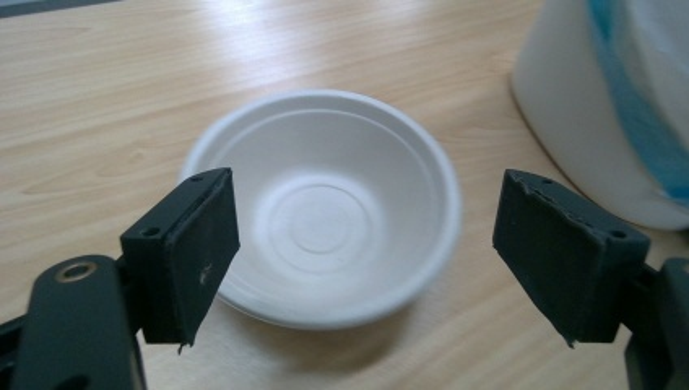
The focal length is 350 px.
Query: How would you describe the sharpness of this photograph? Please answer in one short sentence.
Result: The image is somewhat soft and grainy rather than crisply sharp.
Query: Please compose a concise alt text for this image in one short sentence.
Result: An empty white bowl rests on a wood-grain surface between two black gripper fingers.
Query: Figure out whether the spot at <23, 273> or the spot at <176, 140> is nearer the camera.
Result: the spot at <23, 273>
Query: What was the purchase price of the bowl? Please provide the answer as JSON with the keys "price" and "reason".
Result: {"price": null, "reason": "The purchase price cannot be determined from the photo."}
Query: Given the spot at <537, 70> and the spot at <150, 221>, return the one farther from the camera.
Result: the spot at <537, 70>
